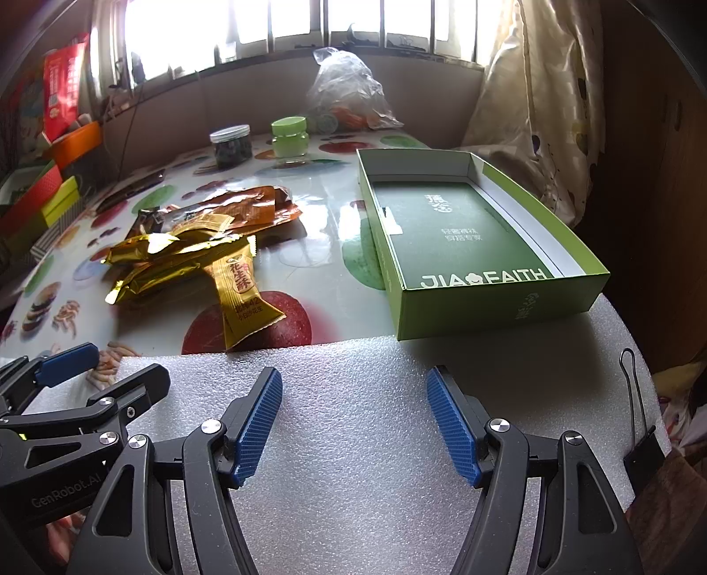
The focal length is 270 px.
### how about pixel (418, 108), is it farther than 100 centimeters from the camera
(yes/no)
no

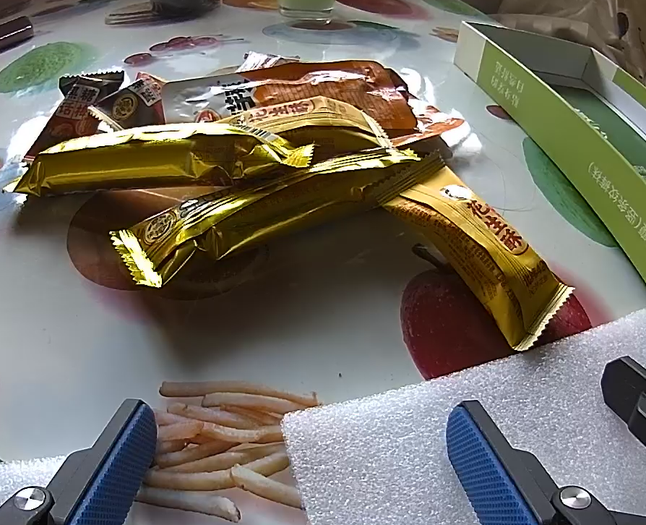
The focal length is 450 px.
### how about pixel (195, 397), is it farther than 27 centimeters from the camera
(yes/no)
no

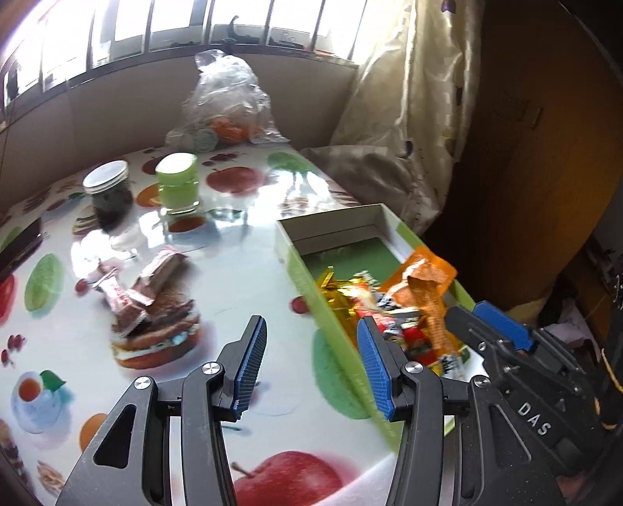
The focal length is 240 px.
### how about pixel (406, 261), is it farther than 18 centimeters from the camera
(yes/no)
yes

